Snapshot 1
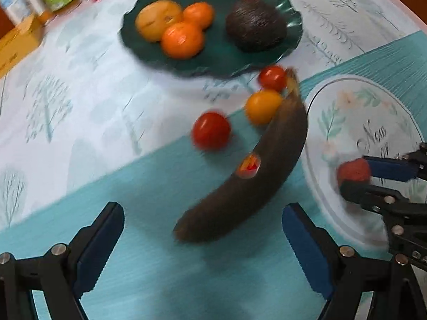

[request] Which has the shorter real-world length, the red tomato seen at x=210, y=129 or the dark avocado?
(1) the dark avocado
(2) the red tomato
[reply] 2
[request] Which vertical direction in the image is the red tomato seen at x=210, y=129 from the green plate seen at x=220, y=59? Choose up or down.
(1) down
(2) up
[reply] 1
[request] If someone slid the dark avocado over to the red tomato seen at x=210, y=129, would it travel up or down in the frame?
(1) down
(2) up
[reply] 1
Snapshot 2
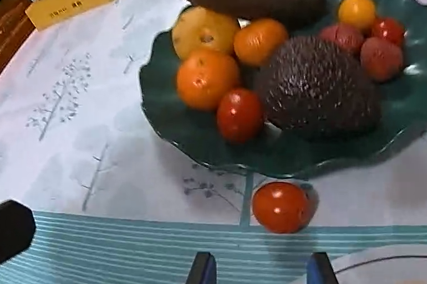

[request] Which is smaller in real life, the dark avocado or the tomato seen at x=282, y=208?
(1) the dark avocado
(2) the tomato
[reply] 2
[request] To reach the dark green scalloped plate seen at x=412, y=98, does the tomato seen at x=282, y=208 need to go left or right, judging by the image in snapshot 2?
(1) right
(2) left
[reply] 1
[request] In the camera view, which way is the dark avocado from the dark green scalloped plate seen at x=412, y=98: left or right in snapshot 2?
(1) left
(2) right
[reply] 1
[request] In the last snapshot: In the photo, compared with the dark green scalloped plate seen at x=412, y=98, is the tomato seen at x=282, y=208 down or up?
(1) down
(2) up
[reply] 1
